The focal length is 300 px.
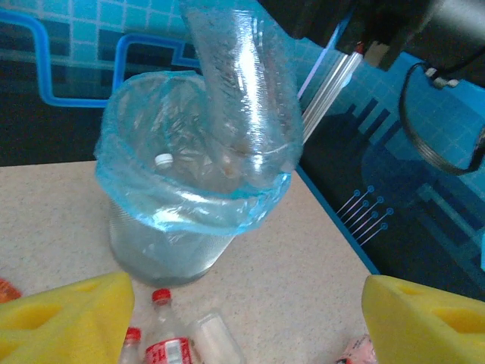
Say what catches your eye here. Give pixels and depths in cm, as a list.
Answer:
- white-capped bottle [163,159]: 53.2 cm
- red-capped bottle [171,333]: 42.4 cm

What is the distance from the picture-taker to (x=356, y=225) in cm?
81.2

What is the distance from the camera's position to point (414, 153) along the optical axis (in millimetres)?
668

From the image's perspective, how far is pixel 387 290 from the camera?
0.08 m

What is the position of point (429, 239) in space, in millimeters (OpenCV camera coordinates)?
(423, 132, 659)

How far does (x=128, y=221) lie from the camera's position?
411mm

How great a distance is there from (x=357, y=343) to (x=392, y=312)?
1.838 ft

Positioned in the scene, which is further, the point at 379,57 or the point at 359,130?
the point at 359,130

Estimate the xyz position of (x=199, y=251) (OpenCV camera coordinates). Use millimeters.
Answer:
(-65, 106, 448)

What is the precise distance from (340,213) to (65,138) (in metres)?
0.71

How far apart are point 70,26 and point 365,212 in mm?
751

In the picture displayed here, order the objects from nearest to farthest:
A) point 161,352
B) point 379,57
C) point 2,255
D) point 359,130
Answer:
point 379,57 → point 161,352 → point 2,255 → point 359,130

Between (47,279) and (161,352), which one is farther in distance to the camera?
(47,279)

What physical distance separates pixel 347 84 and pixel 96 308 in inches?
32.99

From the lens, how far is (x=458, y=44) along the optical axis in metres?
0.12

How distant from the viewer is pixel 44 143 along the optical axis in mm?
568

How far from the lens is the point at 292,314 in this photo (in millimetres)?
581

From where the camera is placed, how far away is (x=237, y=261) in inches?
24.38
